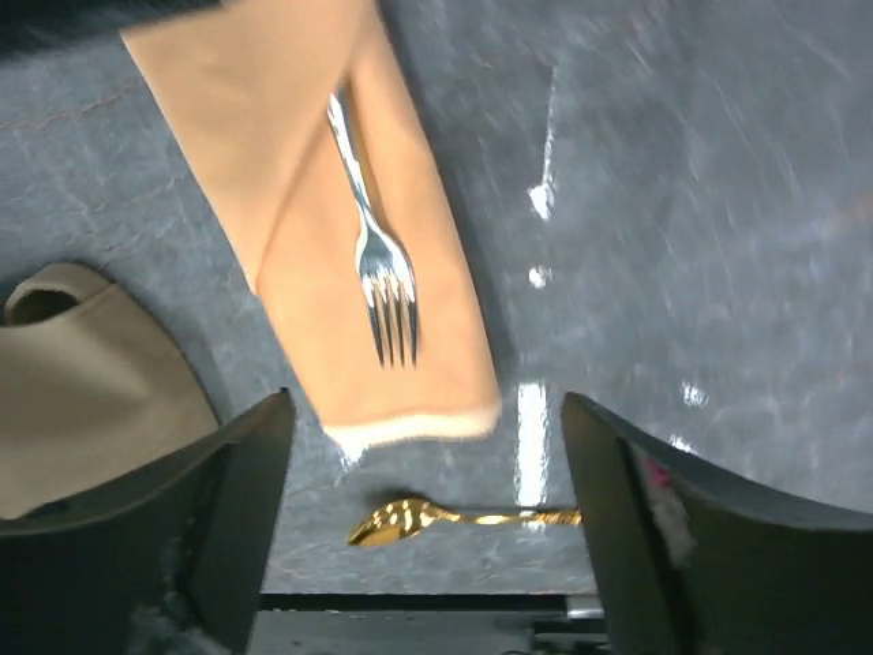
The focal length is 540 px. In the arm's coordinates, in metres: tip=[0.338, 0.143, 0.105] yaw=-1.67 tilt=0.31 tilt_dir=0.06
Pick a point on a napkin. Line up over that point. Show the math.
Napkin: at (243, 74)
Spot straight below the gripper: (438, 276)
Offset right in the image ≈ -0.064 m
Offset up in the image ≈ 0.075 m
Image right, in the arm's axes = (cos(yaw), sin(yaw)) = (cos(-1.67), sin(-1.67)) = (-0.099, -0.995)
Image up, in the arm's axes = (-sin(yaw), cos(yaw)) = (0.995, -0.099)
Move = offset right × image right + offset up × image up = -0.064 × (-0.099, -0.995) + 0.075 × (0.995, -0.099) = (0.081, 0.056) m
Goal = tip + move = (0.338, 0.143) + (0.081, 0.056) = (0.419, 0.199) m
Length of the move = √(0.081² + 0.056²) = 0.098 m
Lined up before the move (within 0.02 m)? 0.098 ≥ 0.02, so no
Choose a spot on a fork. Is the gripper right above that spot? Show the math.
Fork: at (383, 265)
Spot straight below the gripper: (438, 276)
Offset right in the image ≈ -0.022 m
Offset up in the image ≈ 0.003 m
Image right, in the arm's axes = (cos(yaw), sin(yaw)) = (cos(-1.67), sin(-1.67)) = (-0.099, -0.995)
Image up, in the arm's axes = (-sin(yaw), cos(yaw)) = (0.995, -0.099)
Move = offset right × image right + offset up × image up = -0.022 × (-0.099, -0.995) + 0.003 × (0.995, -0.099) = (0.005, 0.022) m
Goal = tip + move = (0.338, 0.143) + (0.005, 0.022) = (0.343, 0.165) m
Length of the move = √(0.005² + 0.022²) = 0.023 m
Lined up (within 0.02 m)? 0.023 ≥ 0.02, so no
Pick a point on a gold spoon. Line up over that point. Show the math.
Gold spoon: at (401, 519)
Spot straight below the gripper: (438, 276)
Offset right in the image ≈ -0.021 m
Offset up in the image ≈ -0.162 m
Image right, in the arm's axes = (cos(yaw), sin(yaw)) = (cos(-1.67), sin(-1.67)) = (-0.099, -0.995)
Image up, in the arm's axes = (-sin(yaw), cos(yaw)) = (0.995, -0.099)
Move = offset right × image right + offset up × image up = -0.021 × (-0.099, -0.995) + (-0.162) × (0.995, -0.099) = (-0.159, 0.037) m
Goal = tip + move = (0.338, 0.143) + (-0.159, 0.037) = (0.179, 0.180) m
Length of the move = √((-0.159)² + 0.037²) = 0.163 m
Lined up before the move (within 0.02 m)? 0.163 ≥ 0.02, so no
